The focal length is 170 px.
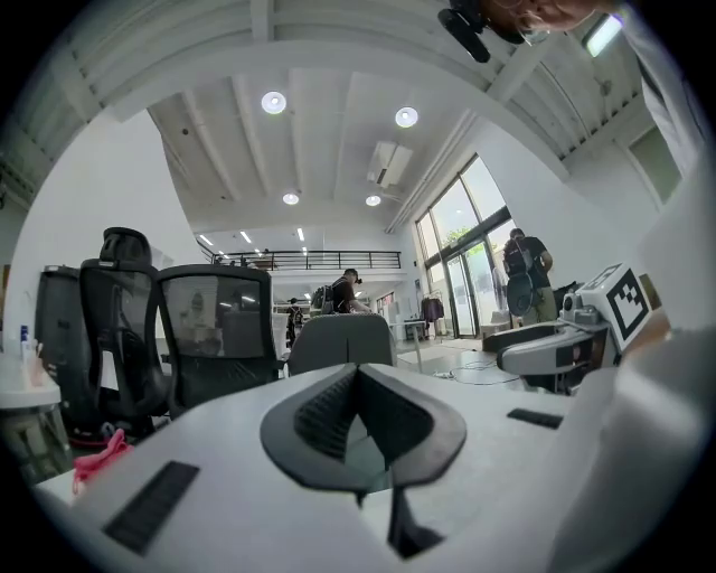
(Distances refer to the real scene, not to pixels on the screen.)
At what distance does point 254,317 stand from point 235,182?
663.4 cm

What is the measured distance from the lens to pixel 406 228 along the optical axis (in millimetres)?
6238

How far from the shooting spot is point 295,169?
4705mm

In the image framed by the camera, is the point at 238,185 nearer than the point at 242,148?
No

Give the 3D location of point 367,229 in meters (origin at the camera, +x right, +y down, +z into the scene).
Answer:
(0.439, -2.165, 6.596)

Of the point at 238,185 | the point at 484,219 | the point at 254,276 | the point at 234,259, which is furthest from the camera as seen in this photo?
the point at 234,259

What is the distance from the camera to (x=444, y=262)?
4.86 meters

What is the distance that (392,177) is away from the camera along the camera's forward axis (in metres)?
4.69

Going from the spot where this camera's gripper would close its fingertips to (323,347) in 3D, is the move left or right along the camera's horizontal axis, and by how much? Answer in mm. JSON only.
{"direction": "left", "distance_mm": 122}

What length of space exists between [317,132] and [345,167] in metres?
1.44

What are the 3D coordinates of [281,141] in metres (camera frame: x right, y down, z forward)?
(-2.173, -4.114, 3.767)

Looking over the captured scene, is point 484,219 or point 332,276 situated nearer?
point 484,219

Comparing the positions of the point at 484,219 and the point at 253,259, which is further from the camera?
the point at 253,259

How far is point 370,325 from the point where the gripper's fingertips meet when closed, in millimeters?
502

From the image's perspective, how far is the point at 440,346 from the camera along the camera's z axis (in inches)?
152.14

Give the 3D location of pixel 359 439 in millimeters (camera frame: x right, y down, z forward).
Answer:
(21, 1047, 890)

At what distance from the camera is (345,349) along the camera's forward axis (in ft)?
1.88

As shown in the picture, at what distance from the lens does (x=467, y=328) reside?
13.469ft

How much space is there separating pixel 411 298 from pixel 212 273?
20.686 feet

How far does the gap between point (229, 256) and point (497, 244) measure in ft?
27.19

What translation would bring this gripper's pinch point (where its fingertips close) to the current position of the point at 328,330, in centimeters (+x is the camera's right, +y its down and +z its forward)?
(-10.5, 11.0, 45.4)

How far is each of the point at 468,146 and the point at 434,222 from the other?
101.58 inches

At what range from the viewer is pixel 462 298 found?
4.31m

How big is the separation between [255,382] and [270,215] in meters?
6.51

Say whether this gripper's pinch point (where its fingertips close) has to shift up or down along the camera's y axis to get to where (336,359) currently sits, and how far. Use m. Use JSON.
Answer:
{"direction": "down", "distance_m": 0.217}

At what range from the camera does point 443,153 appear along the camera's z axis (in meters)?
3.48

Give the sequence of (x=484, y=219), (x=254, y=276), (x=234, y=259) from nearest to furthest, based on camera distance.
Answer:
1. (x=254, y=276)
2. (x=484, y=219)
3. (x=234, y=259)
